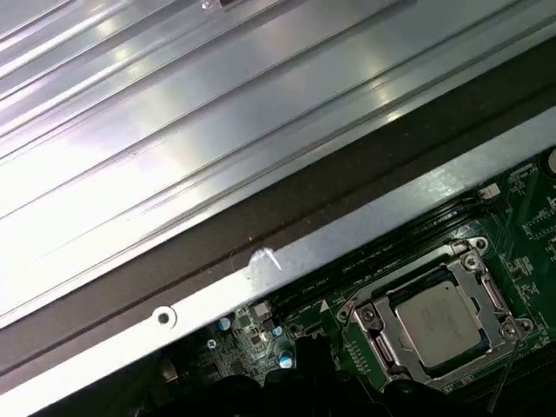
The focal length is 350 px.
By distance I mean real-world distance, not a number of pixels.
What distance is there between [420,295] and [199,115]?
0.617 feet

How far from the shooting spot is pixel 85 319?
2.73 inches

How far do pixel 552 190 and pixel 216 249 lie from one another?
0.760 ft

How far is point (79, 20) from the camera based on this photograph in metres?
0.247

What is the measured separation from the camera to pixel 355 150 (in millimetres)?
66

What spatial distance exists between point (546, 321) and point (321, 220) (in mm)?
219

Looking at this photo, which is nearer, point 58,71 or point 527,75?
point 527,75

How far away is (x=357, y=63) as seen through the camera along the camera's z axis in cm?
23.8

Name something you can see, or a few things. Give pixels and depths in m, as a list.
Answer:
- socket (434, 322): 0.203 m
- case wall (347, 239): 0.067 m
- cover (486, 291): 0.204 m

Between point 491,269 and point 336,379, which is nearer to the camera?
point 336,379

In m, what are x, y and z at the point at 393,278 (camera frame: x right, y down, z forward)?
(0.072, 0.039, 0.212)

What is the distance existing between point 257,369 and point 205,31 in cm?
23.4

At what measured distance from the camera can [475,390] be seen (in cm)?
20.7

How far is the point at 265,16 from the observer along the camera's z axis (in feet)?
0.796

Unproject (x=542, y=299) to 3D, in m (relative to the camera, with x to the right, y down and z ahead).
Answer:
(0.163, 0.051, 0.208)

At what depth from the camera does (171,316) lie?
0.069 metres

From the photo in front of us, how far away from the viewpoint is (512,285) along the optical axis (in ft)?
0.686

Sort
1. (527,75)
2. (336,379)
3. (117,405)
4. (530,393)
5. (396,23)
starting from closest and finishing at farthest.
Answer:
(527,75), (336,379), (117,405), (530,393), (396,23)
